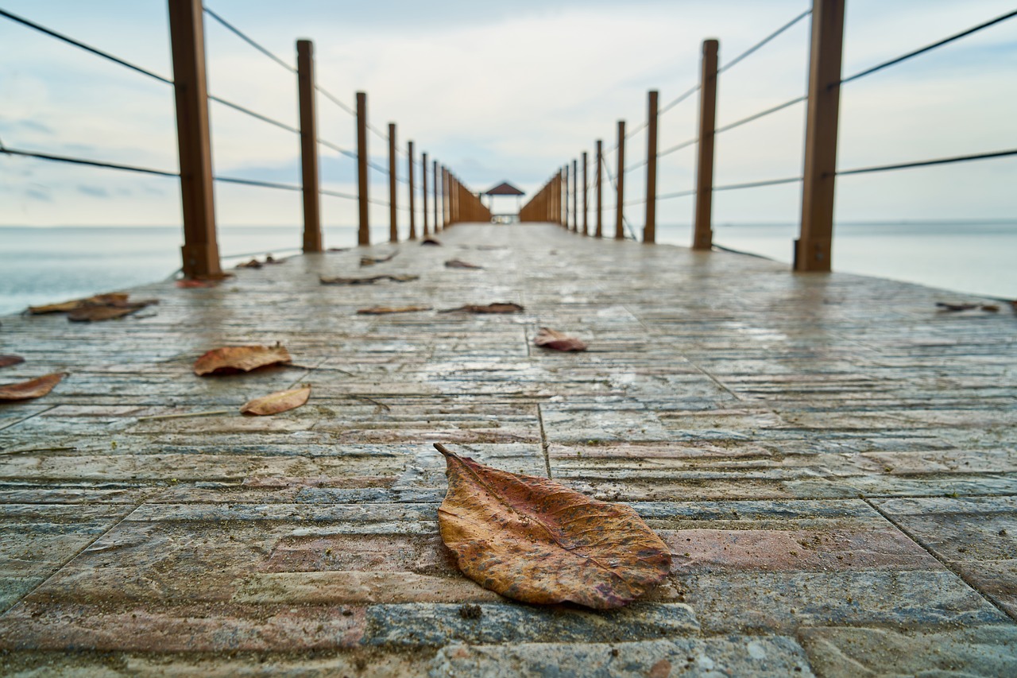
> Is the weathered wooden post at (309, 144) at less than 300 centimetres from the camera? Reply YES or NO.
NO
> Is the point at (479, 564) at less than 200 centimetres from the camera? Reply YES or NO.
YES
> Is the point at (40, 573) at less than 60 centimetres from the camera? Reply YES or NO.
NO
